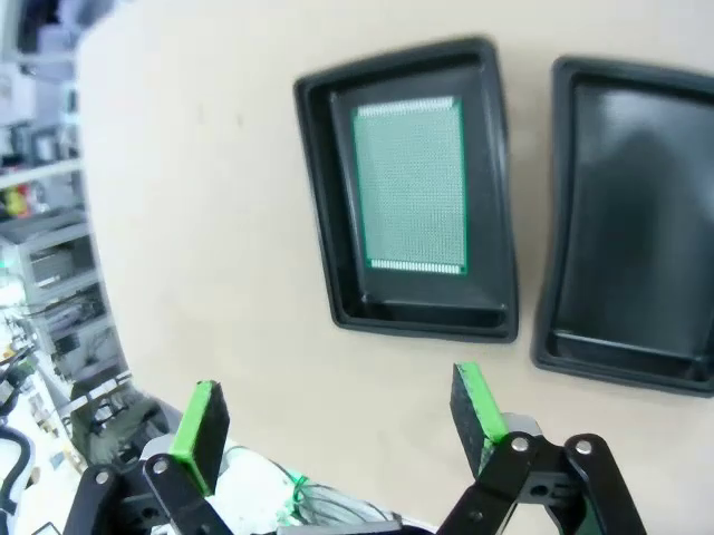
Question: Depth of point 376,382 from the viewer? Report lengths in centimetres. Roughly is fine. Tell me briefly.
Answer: The depth of point 376,382 is 35 centimetres.

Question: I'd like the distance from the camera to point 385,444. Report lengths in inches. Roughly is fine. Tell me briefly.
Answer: Point 385,444 appears at a camera distance of 14 inches.

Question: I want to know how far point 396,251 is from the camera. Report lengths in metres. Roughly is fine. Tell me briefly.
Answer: The distance from the camera to point 396,251 is 0.29 metres.

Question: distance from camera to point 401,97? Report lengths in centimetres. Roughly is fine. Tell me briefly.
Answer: Point 401,97 sits 25 centimetres from the camera.

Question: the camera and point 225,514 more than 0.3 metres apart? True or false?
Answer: true

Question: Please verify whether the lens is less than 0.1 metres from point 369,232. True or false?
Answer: false

